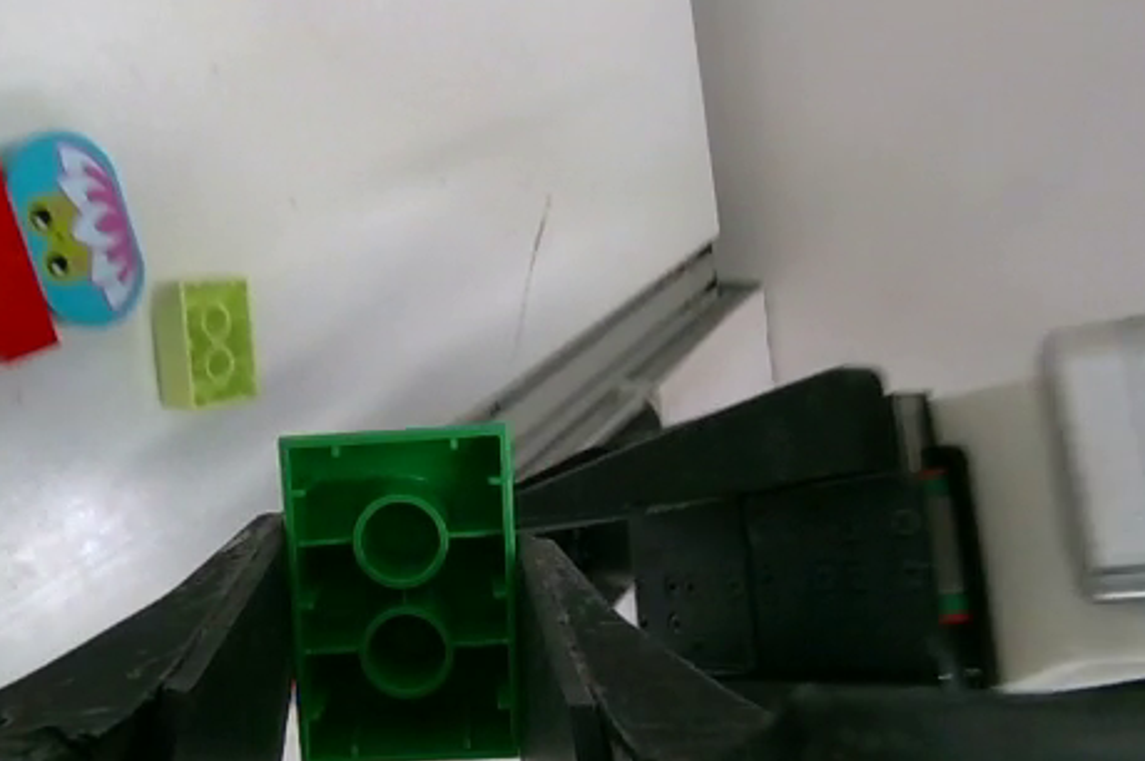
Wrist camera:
Between the green brick at column 401, row 630 and the yellow-green brick at column 202, row 341, which has the larger pixel column number, counting from the image's left edge: the green brick at column 401, row 630 or the yellow-green brick at column 202, row 341? -> the green brick
To have a horizontal scan of the image reach the green brick at column 401, row 630 before the yellow-green brick at column 202, row 341, should it begin at the left or right edge? -> right
If this scene were split into depth-ordered layers for compositing, would the layer for the yellow-green brick at column 202, row 341 sit below the layer for the green brick at column 401, row 630? -> yes
If a depth image from this camera shows near things brighter, would the green brick at column 401, row 630 appear brighter than the yellow-green brick at column 202, row 341? -> yes
